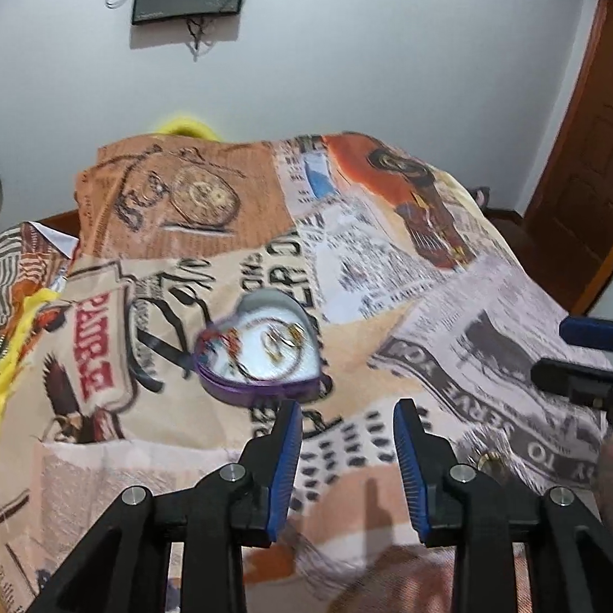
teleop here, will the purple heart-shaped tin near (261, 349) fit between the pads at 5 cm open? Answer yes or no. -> no
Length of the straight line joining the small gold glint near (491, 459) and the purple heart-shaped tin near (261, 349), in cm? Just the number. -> 18.9
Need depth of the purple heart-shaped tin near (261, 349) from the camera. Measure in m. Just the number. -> 0.257
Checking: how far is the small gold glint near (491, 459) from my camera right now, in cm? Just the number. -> 20.2
